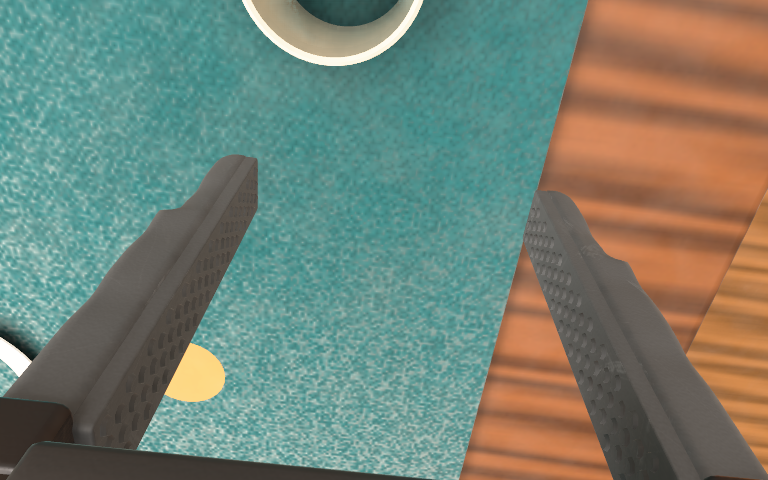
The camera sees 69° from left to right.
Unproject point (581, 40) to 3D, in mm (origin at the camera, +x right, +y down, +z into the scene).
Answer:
(124, -125, 354)

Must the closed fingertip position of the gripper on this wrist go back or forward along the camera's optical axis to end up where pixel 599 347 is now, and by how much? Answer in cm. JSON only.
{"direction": "back", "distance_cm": 6.0}

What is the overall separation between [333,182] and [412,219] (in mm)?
63

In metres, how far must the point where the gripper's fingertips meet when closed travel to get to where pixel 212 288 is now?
0.06

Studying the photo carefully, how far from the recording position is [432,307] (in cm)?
44.7

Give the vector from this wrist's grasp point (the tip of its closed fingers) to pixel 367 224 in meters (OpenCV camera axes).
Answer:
(-0.015, 0.001, 0.244)

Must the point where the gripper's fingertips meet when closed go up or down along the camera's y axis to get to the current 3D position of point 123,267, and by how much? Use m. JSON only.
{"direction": "down", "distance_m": 0.017}

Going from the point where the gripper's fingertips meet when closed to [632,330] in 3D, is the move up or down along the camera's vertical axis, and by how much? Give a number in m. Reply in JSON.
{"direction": "down", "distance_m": 0.029}

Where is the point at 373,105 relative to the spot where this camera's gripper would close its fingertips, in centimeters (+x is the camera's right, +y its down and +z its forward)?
(-1.0, -7.6, 20.0)

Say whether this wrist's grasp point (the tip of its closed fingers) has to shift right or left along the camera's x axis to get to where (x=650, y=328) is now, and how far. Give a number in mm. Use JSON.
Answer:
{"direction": "right", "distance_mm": 48}

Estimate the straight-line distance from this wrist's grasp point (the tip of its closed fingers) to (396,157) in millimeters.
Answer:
222

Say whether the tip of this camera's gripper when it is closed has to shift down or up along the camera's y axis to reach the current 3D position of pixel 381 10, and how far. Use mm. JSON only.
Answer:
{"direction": "up", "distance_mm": 126}

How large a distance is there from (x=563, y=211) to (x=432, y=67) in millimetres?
228

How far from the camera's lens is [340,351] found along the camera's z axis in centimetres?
47.2

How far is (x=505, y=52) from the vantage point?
1.144ft

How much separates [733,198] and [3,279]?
1.827 ft

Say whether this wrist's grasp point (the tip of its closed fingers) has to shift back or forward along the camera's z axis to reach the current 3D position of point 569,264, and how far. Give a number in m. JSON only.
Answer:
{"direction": "back", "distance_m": 0.037}

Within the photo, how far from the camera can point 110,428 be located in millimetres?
80

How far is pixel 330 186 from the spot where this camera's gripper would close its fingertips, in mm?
234

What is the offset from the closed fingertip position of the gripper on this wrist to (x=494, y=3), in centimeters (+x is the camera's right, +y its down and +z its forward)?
(6.3, -12.9, 16.7)
